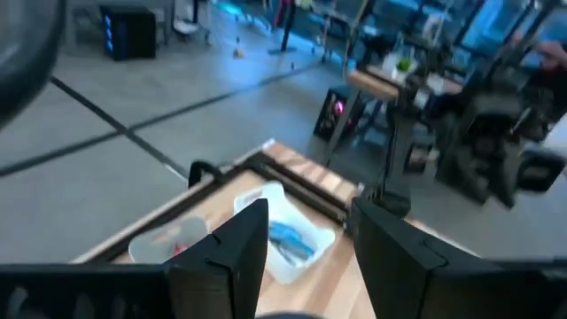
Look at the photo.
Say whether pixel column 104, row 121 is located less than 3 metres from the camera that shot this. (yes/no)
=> yes
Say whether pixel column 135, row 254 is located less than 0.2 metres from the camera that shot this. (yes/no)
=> no
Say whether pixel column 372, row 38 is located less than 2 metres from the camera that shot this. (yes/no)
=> no
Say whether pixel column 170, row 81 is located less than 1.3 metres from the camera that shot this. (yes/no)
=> no
